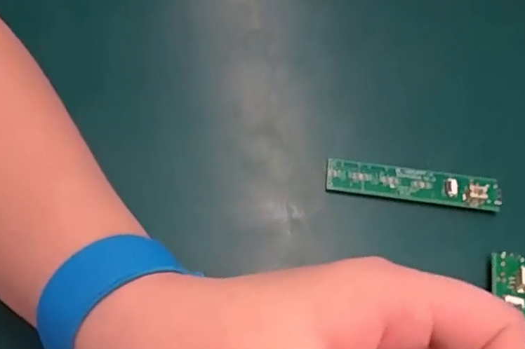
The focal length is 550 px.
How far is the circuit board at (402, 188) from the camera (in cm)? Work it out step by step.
Edge pixels: (325, 174), (501, 197)
True size: about 8.6 cm
Apparent size = sqrt((501 - 325)^2 + (197 - 174)^2) = 177 px
Depth = focal length * true size / apparent size = 550 * 8.6 / 177 = 26.7 cm
